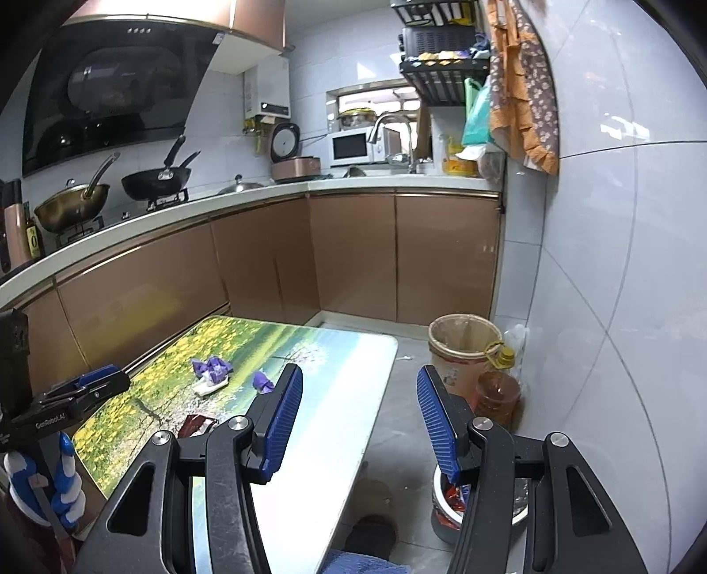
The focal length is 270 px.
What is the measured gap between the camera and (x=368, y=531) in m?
0.468

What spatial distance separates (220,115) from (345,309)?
56.10 inches

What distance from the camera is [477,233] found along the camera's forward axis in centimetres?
104.1

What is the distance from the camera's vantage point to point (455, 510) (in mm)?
504

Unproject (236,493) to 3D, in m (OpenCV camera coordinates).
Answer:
(-0.029, 0.046, 0.048)

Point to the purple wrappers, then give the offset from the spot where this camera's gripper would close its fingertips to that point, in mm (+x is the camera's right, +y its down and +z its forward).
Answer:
(212, 368), offset (-295, 97, 349)

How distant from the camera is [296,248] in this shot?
127.1cm

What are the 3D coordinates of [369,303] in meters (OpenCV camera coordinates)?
(0.050, 0.009, 1.408)

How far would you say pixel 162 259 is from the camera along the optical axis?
2.137 feet

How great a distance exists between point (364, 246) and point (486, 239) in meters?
0.563

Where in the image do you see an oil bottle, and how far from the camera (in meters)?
(497, 393), 0.718 meters

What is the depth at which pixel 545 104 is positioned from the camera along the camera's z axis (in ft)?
1.553

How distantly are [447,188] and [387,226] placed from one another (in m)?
0.323

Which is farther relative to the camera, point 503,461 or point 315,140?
point 315,140

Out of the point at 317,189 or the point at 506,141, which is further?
the point at 317,189

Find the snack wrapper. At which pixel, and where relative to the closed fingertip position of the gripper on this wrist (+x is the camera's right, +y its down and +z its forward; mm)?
(199, 426), offset (-256, 163, 217)

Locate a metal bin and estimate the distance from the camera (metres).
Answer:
(442, 521), 0.389 metres

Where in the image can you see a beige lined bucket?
(464, 349)

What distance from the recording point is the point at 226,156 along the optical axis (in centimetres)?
134.6

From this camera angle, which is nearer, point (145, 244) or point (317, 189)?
point (145, 244)

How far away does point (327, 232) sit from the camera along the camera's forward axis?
132.7 cm

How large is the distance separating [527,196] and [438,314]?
701mm
